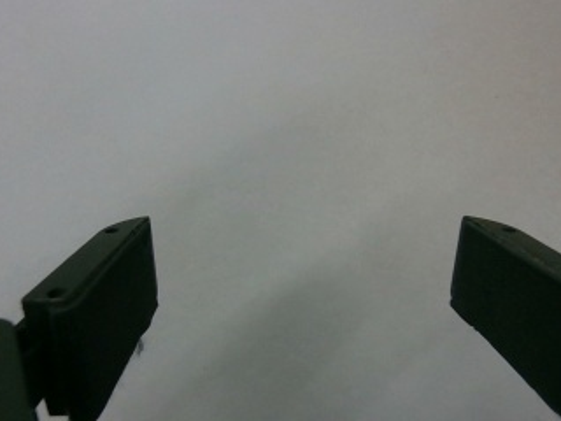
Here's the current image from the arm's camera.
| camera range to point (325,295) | 15.0 cm |
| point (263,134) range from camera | 17.8 cm |
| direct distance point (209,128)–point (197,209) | 4.2 cm |
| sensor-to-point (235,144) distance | 17.7 cm |
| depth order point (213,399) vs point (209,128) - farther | Point (209,128) |
